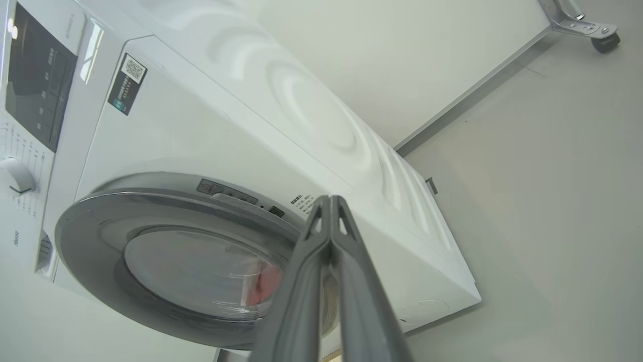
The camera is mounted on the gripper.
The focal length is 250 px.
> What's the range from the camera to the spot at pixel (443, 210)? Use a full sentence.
The distance from the camera to the spot at pixel (443, 210) is 67.6 centimetres.
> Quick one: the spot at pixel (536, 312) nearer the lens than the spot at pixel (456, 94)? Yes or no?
yes
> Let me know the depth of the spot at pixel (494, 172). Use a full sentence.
The spot at pixel (494, 172) has a depth from the camera of 62.4 centimetres.
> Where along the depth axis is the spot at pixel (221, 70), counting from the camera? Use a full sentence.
The z-distance from the camera to the spot at pixel (221, 70) is 30.5 centimetres.
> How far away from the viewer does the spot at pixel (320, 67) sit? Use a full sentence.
The picture puts the spot at pixel (320, 67) at a depth of 74.9 centimetres.
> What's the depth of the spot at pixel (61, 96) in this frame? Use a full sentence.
The picture puts the spot at pixel (61, 96) at a depth of 25.3 centimetres.
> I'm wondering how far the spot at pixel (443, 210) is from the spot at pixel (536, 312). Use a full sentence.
distance from the spot at pixel (536, 312) to the spot at pixel (443, 210) is roughly 30.6 centimetres
